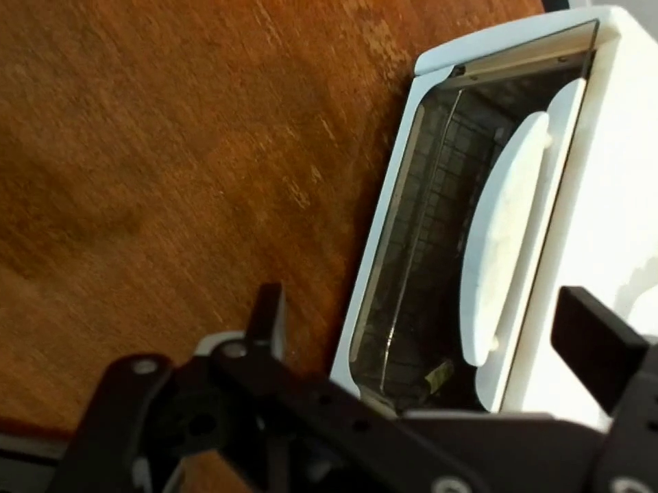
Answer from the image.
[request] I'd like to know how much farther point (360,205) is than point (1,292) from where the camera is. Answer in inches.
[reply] 5.5 inches
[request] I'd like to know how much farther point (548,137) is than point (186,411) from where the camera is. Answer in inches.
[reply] 7.3 inches
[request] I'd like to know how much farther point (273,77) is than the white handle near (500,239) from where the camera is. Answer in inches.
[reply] 5.4 inches
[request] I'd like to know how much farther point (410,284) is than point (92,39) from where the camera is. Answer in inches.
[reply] 4.9 inches
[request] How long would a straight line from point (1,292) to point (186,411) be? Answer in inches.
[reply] 10.8 inches
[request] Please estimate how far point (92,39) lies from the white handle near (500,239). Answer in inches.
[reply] 11.3 inches
